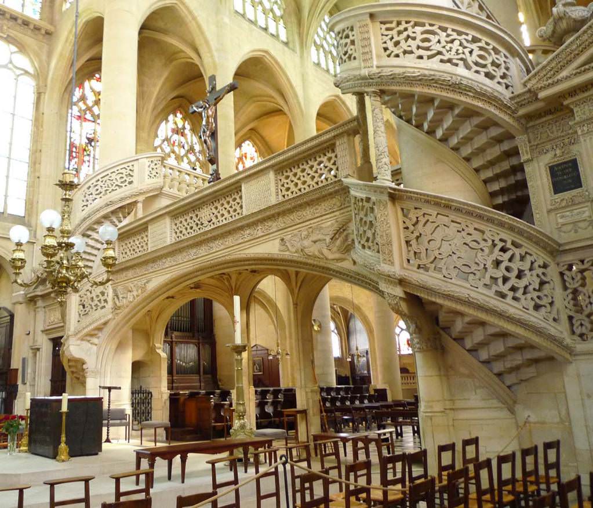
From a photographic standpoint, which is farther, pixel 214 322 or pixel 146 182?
pixel 214 322

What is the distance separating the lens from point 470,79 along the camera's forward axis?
5453 millimetres

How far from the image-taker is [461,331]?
18.5 feet

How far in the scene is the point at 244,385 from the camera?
11.9m

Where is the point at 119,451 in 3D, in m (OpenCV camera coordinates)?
(-2.91, 3.25, 8.61)

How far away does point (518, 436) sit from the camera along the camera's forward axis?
5.41 meters

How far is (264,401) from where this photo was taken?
11.8 metres

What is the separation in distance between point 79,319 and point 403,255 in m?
8.05

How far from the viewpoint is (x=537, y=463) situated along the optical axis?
13.9 feet

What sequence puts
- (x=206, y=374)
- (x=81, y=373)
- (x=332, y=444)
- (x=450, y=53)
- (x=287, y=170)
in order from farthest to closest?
(x=206, y=374) > (x=81, y=373) > (x=332, y=444) > (x=287, y=170) > (x=450, y=53)

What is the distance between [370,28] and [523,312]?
348 cm

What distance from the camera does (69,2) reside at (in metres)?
17.2

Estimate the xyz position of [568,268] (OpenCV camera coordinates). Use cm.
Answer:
(260, 14, 500)

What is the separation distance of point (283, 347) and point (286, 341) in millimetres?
246

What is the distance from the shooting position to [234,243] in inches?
314

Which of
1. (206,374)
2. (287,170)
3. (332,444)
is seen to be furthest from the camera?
(206,374)

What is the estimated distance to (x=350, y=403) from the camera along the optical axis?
12.5 meters

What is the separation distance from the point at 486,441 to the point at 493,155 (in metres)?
3.20

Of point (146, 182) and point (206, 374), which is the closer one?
point (146, 182)

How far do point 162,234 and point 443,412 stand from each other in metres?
5.97

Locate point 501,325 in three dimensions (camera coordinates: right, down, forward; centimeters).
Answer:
(186, 65, 475)

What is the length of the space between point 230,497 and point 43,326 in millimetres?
10770

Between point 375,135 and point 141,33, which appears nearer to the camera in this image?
point 375,135
